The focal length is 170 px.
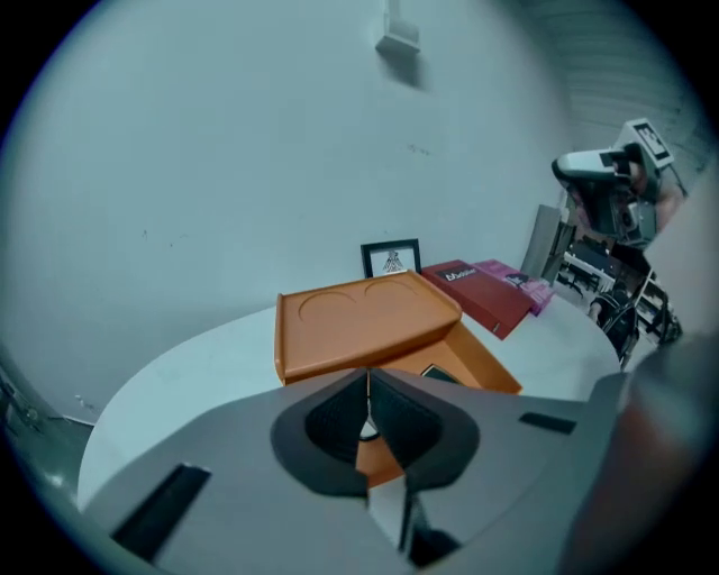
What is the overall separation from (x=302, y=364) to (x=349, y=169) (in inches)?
13.07

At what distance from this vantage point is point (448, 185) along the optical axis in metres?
0.38

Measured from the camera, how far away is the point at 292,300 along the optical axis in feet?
0.82

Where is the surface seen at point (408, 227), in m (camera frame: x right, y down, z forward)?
(0.115, -0.146, 0.393)

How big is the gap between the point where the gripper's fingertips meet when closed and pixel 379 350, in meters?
0.08

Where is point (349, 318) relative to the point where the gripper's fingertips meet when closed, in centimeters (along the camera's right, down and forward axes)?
(-2.3, -1.2, 11.4)

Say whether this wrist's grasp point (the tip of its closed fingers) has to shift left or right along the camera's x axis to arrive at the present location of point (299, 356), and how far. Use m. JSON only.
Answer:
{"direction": "left", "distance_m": 0.074}

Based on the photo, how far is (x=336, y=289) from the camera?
0.28 meters

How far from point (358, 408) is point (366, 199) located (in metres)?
0.35

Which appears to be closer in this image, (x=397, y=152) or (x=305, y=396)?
(x=305, y=396)

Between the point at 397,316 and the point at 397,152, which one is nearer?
the point at 397,316

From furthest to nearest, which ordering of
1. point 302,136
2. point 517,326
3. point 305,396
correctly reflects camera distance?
point 517,326 > point 302,136 > point 305,396

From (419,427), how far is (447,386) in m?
0.03

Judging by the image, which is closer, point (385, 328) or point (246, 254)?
point (385, 328)

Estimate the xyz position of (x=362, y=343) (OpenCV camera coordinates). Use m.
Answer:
(0.001, 0.064, 0.189)

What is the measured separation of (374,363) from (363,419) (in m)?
0.12

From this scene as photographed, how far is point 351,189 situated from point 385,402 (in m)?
0.34

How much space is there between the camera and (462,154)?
0.35 meters

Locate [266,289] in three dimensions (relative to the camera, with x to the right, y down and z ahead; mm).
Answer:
(-199, 4, 331)

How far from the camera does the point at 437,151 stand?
1.054 feet

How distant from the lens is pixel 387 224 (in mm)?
369

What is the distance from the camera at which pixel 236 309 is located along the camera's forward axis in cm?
32.2

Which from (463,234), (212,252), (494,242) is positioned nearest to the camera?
(212,252)

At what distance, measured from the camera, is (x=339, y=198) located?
12.04 inches

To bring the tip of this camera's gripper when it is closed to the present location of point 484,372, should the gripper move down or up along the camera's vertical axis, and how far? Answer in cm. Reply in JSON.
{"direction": "down", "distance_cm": 5.8}

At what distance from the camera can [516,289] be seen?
345 mm

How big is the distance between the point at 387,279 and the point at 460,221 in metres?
0.34
